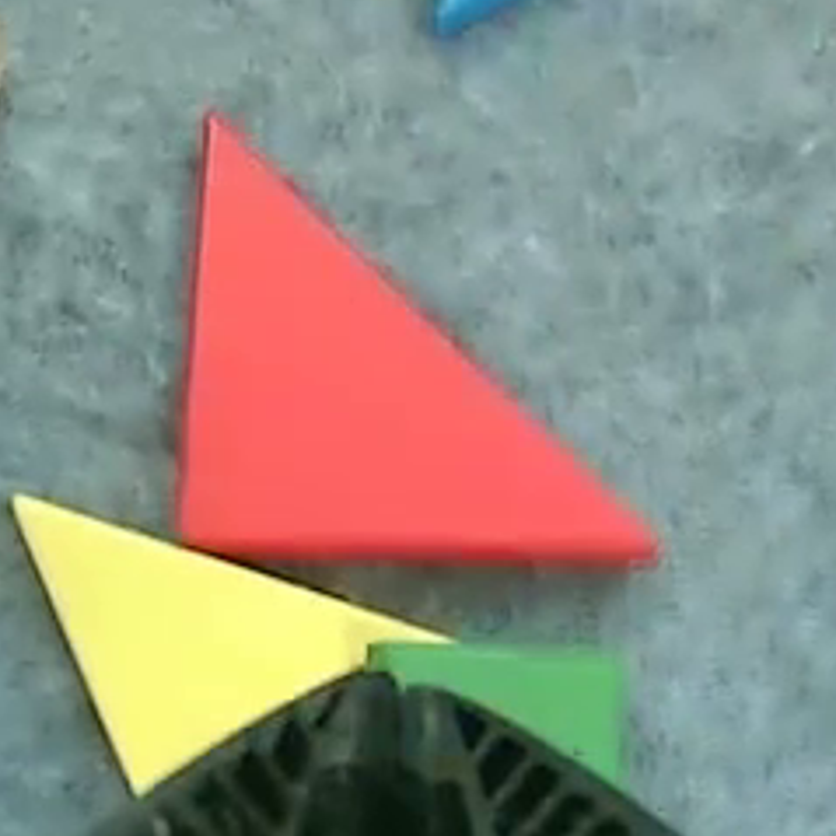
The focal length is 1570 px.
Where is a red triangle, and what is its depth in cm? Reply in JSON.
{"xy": [348, 435], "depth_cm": 22.2}
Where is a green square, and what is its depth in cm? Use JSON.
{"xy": [550, 690], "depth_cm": 21.0}
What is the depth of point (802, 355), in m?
0.237
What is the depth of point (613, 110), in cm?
24.8
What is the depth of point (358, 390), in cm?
22.4
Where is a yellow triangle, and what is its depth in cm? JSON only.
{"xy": [194, 645], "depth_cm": 21.5}
